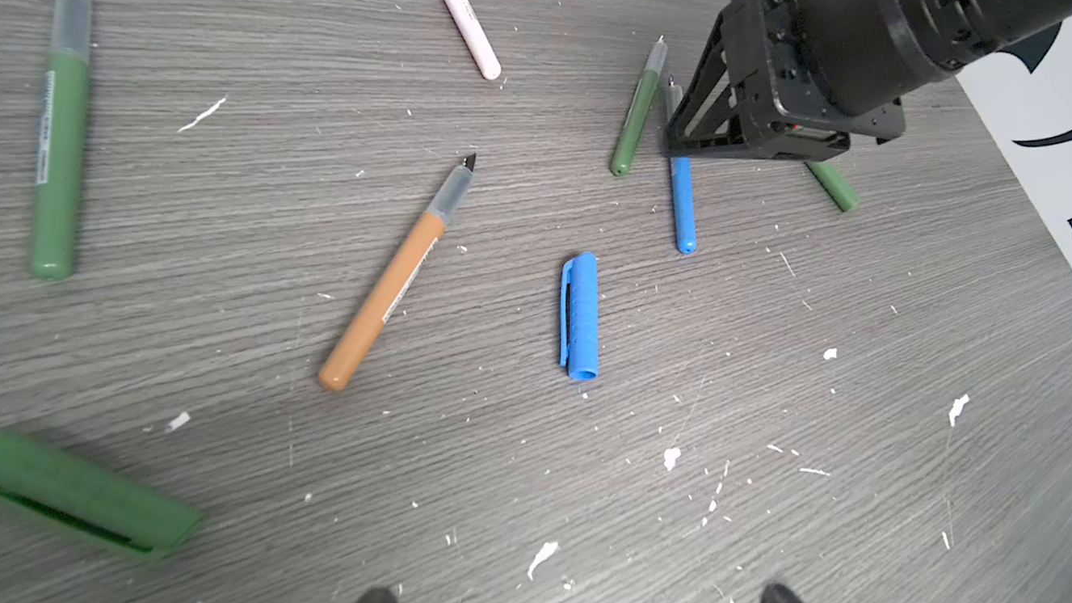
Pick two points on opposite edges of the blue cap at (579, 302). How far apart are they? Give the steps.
True size: about 5.7 cm
Edge pixels: (579, 255), (579, 379)
Size in the image = 379 - 255 = 124 px
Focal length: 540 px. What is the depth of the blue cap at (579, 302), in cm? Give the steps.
Depth = focal length * true size / size in the image = 540 * 5.7 / 124 = 24.8 cm
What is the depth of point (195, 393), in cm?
18.2
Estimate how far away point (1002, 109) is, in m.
0.603
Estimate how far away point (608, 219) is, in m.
0.291
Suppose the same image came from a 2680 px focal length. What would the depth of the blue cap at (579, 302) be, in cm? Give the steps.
Depth = focal length * true size / size in the image = 2680 * 5.7 / 124 = 123.2 cm
